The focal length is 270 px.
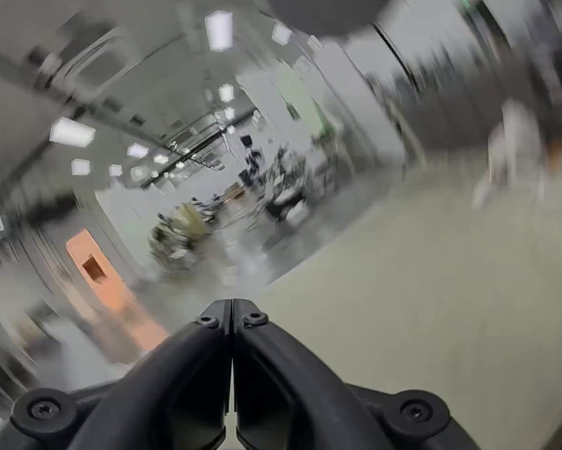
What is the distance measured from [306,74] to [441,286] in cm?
407.6

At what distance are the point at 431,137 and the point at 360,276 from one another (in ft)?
2.768

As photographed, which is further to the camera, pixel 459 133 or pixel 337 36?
pixel 337 36

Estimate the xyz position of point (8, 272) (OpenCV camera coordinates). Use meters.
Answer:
(-7.323, 1.726, 4.616)

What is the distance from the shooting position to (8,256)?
15.194 feet

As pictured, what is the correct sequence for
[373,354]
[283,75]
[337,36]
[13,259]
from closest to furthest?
[373,354]
[337,36]
[283,75]
[13,259]

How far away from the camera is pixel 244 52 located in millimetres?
5791

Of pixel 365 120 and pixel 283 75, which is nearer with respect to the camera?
pixel 365 120

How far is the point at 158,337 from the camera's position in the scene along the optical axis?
9.631 ft

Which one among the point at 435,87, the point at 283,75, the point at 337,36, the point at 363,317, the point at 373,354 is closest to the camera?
the point at 373,354

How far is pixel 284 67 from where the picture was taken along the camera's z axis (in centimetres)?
389.0

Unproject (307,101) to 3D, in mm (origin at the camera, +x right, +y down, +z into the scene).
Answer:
(488, -1946, 3951)

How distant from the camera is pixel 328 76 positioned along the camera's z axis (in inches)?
128.73

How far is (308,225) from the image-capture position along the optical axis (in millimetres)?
3298

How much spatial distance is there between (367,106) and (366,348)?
121.00 inches

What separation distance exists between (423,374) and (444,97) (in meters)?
1.037

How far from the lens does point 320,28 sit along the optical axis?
1.153m

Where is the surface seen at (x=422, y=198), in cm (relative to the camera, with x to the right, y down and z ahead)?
(55.9, -8.4, 96.3)

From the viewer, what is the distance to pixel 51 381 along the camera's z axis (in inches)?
40.62

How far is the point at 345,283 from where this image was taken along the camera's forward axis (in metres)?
0.864

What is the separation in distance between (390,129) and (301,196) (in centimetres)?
182.4

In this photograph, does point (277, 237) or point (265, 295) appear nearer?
point (265, 295)

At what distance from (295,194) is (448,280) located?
3773 millimetres
